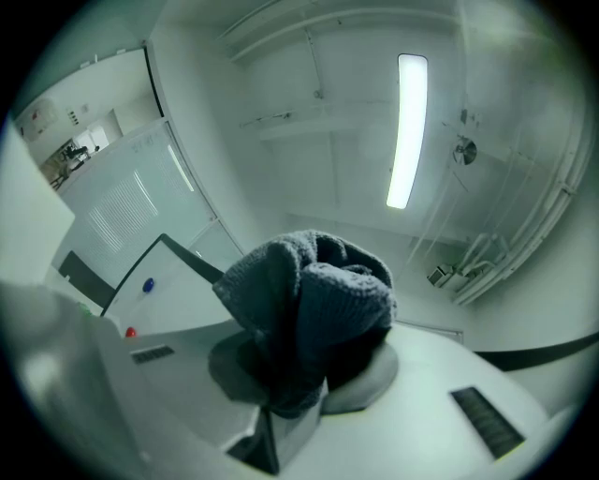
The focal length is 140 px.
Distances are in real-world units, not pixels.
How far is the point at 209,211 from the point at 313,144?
5.557 feet

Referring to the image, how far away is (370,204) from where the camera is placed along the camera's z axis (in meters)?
2.144

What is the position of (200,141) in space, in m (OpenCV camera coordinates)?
(-1.180, -1.132, 1.214)

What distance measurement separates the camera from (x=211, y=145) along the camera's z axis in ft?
4.408

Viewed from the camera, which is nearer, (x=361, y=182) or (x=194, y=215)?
(x=194, y=215)

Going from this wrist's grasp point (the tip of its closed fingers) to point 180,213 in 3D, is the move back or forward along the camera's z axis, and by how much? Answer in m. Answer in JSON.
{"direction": "forward", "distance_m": 1.164}

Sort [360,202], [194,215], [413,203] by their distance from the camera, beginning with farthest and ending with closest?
[360,202] → [413,203] → [194,215]

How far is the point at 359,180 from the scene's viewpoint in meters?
1.936

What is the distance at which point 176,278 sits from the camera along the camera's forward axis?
4.325 feet

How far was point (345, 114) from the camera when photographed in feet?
4.448

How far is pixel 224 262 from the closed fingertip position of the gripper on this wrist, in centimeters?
221.1

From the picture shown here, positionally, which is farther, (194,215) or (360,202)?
(360,202)

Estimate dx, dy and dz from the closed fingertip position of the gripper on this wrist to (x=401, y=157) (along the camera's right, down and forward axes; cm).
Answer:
(73.3, -66.5, 72.7)

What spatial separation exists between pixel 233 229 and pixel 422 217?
2914mm

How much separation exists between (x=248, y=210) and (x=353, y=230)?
1.875 metres

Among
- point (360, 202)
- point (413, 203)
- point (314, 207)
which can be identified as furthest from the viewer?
point (314, 207)

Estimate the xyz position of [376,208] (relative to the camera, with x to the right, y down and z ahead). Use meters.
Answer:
(1.190, -0.509, 2.132)

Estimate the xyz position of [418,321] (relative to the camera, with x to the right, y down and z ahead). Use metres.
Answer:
(1.710, 1.208, 1.584)

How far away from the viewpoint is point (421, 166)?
1.366m

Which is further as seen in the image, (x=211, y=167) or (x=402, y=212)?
(x=402, y=212)

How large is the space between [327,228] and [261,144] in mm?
1885

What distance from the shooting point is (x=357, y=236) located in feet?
8.094

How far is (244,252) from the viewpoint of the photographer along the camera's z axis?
2.269 m

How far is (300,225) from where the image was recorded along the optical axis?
291.9cm

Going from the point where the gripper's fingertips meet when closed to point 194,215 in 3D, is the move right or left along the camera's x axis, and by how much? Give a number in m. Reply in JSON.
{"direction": "left", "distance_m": 1.293}

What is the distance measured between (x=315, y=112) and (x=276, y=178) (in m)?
1.347

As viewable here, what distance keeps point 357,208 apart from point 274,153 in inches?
66.90
